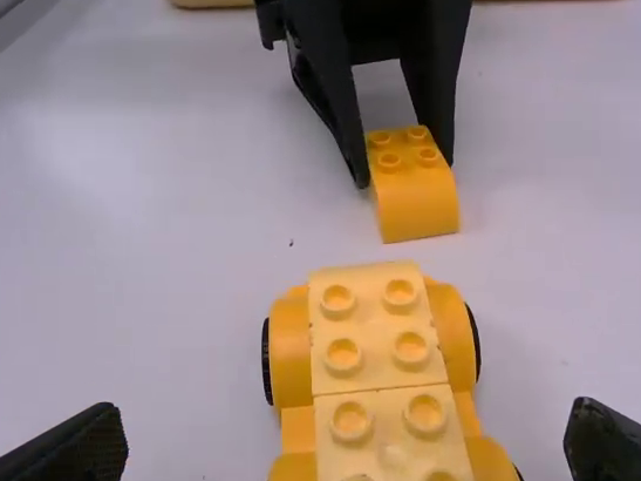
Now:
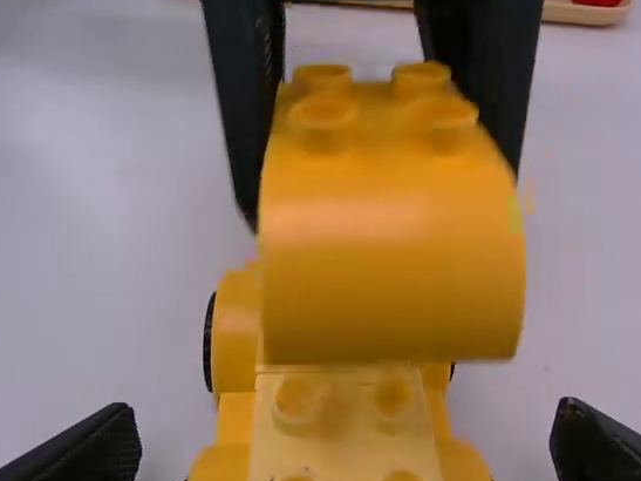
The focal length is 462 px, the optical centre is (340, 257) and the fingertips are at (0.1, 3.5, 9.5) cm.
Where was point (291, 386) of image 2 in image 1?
[344, 407]
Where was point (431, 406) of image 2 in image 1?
[461, 410]
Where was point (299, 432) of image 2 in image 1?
[354, 445]
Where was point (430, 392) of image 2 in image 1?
[458, 397]
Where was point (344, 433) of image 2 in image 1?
[390, 444]
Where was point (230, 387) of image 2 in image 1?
[289, 403]
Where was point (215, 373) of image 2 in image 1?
[275, 392]
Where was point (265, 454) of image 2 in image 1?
[329, 464]
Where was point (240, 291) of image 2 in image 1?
[290, 318]
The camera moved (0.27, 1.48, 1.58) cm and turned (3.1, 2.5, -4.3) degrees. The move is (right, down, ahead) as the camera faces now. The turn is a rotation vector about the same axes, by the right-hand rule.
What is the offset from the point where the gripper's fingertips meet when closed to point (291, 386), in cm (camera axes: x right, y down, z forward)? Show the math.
In image 1: (344, 407)
Lens distortion: small
Corrected for the turn = (344, 407) rotated by (-3.1, -2.5, 4.3) degrees = (311, 434)
Disparity in y = 434 − 386 = 48 px
Pixels from centre = 434 − 257 = 177 px
Depth = (focal length × move down − pixels from centre × move ahead) / disparity = (462 × 1.48 − 177 × 1.58) / 48 = (683.76 − 279.66) / 48 = 404.1 / 48 = 8.4 cm
Right of the camera = (x − centre x) × depth / focal length = (291 − 340) × 8.4 / 462 = -0.9 cm
Down from the camera = (y − centre y) × depth / focal length = (386 − 257) × 8.4 / 462 = 2.3 cm
From the fingertips = (right, down, depth) − fingertips = (-0.9, 2.3, 8.4) − (0.1, 3.5, 9.5) = (-1.0, -1.2, -1.1) cm
Between the fingers? maybe
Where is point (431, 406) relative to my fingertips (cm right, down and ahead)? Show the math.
In image 1: (461, 410)
Lens distortion: small
Corrected for the turn = (461, 410) rotated by (-3.1, -2.5, 4.3) degrees = (429, 445)
Disparity in y = 445 − 406 = 39 px
Pixels from centre = 445 − 257 = 188 px
Depth = (focal length × move down − pixels from centre × move ahead) / disparity = (462 × 1.48 − 188 × 1.58) / 39 = (683.76 − 297.04) / 39 = 386.72 / 39 = 9.9 cm
Right of the camera = (x − centre x) × depth / focal length = (431 − 340) × 9.9 / 462 = 1.9 cm
Down from the camera = (y − centre y) × depth / focal length = (406 − 257) × 9.9 / 462 = 3.2 cm
From the fingertips = (right, down, depth) − fingertips = (1.9, 3.2, 9.9) − (0.1, 3.5, 9.5) = (1.8, -0.3, 0.4) cm
Between the fingers? maybe
